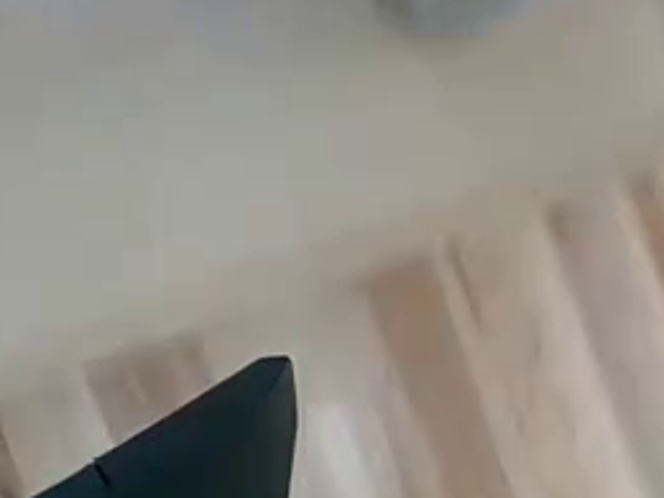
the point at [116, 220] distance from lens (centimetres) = 25.4
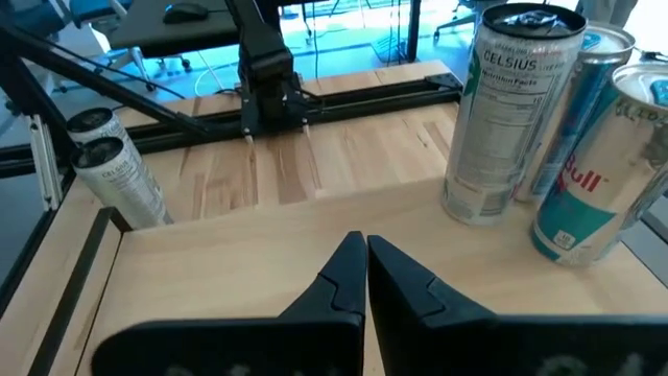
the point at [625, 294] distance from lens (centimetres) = 23.2
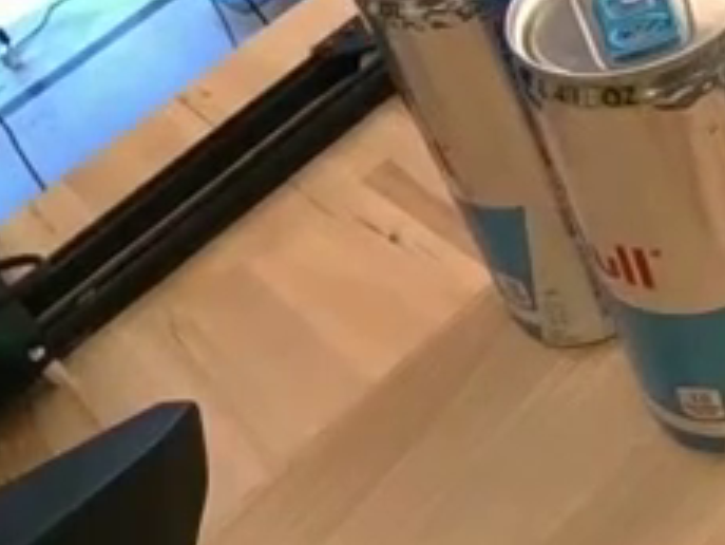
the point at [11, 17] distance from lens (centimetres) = 323.4
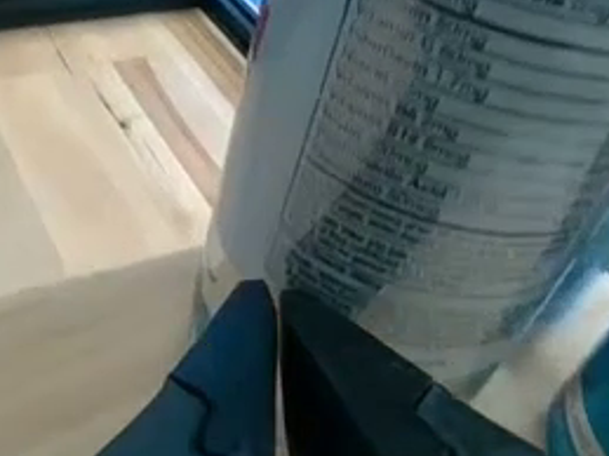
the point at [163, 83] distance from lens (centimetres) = 48.5
